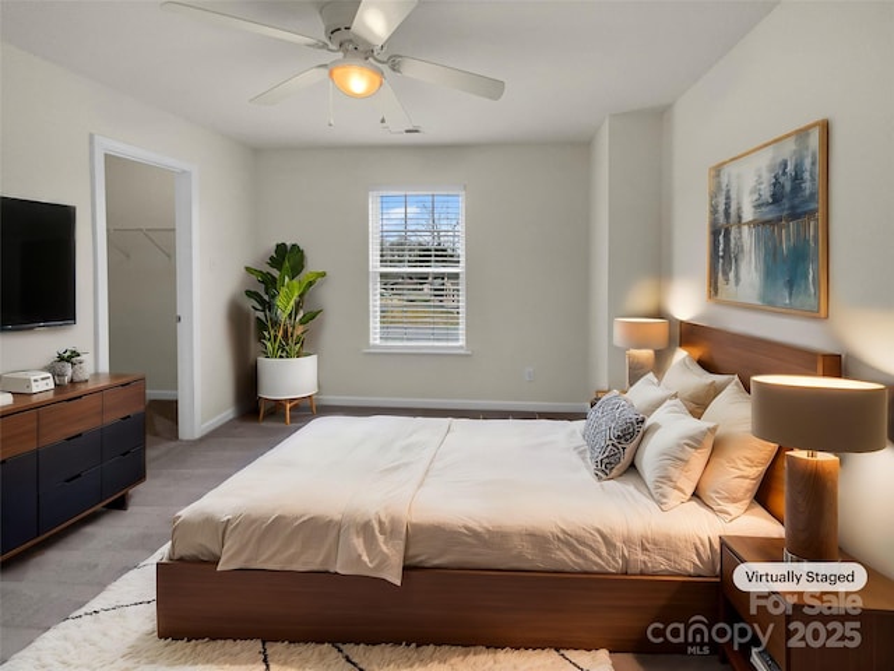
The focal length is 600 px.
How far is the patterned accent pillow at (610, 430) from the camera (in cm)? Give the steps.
Edge pixels: (624, 394), (596, 477)
True size: about 38.0 cm
Size in the image = sqrt((624 - 596)^2 + (477 - 394)^2) = 88 px
Depth = focal length * true size / size in the image = 600 * 38.0 / 88 = 259.1 cm
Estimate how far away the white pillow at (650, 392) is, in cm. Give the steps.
Edge pixels: (637, 411), (666, 388)
True size: about 18.9 cm
Size in the image = sqrt((666 - 637)^2 + (411 - 388)^2) = 37 px
Depth = focal length * true size / size in the image = 600 * 18.9 / 37 = 306.5 cm
